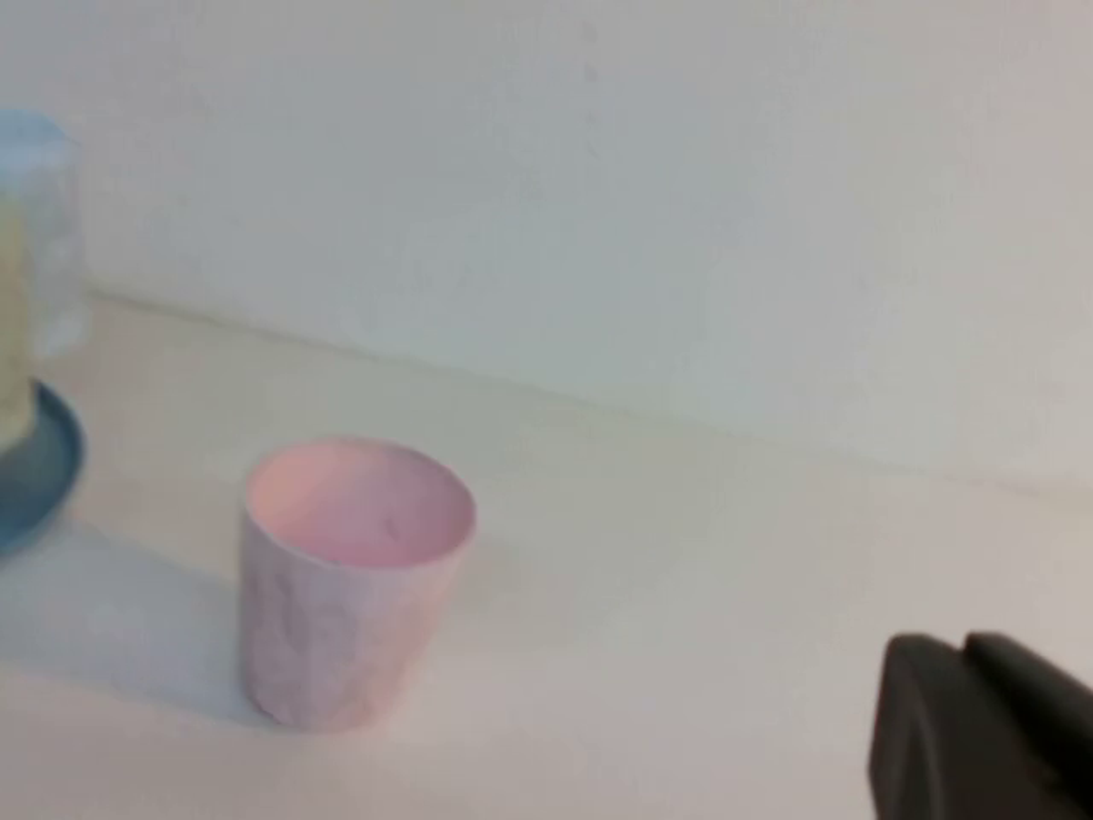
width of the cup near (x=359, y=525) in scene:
0.065 metres
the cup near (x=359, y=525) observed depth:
0.372 metres
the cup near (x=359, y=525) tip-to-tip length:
0.098 metres
